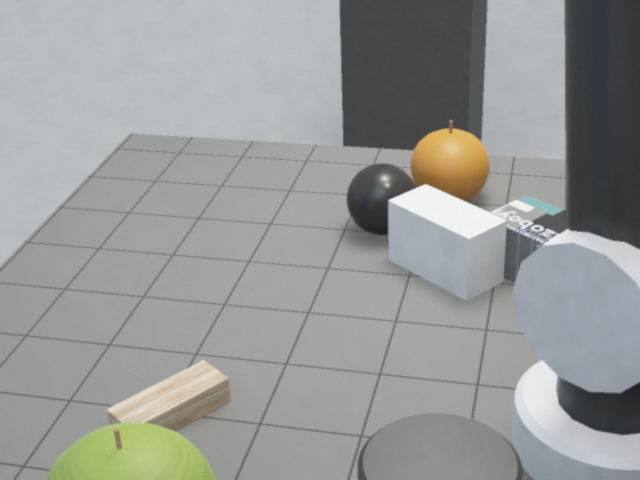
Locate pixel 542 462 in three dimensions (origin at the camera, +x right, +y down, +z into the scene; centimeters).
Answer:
(11.1, 11.1, 51.6)

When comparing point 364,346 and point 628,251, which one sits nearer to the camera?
point 628,251

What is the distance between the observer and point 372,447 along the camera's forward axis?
0.38 metres

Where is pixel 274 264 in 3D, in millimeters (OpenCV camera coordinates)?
(-32, 17, 734)

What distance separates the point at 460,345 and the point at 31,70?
2831 millimetres

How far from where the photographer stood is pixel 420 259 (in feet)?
2.32

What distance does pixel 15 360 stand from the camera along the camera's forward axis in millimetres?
642

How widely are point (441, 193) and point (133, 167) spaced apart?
0.30 meters

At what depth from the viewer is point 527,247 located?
0.68 metres

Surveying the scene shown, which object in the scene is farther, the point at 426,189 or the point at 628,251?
the point at 426,189

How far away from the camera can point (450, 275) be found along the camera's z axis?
27.05 inches

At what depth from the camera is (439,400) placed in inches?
23.31

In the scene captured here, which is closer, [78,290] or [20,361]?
[20,361]

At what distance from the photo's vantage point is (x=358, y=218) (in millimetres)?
747

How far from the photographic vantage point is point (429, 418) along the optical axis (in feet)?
1.29

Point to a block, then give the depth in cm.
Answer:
[447, 241], 67.8 cm

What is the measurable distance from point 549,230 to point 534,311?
0.647 ft

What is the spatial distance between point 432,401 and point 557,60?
2.70 m
